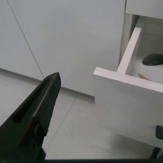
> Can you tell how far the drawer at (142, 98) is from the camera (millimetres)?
The drawer at (142, 98) sits about 236 mm away.
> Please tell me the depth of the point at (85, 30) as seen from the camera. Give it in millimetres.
467 mm from the camera.
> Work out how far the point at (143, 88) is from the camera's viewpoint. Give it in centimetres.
About 22.0 cm.
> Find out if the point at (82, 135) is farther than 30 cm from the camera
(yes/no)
Yes
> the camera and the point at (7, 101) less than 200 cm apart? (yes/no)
Yes
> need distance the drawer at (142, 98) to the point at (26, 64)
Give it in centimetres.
About 65.8 cm.
